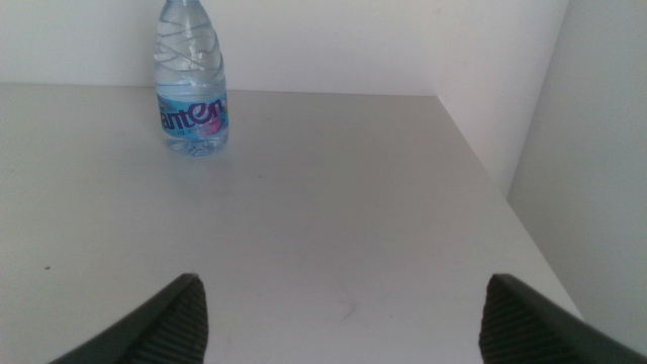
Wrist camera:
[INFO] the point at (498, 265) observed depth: 13.8 in
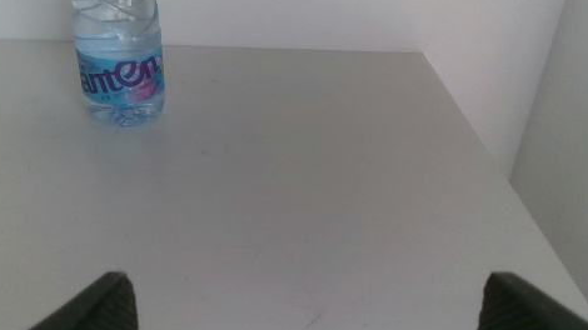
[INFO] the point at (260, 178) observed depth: 16.6 in
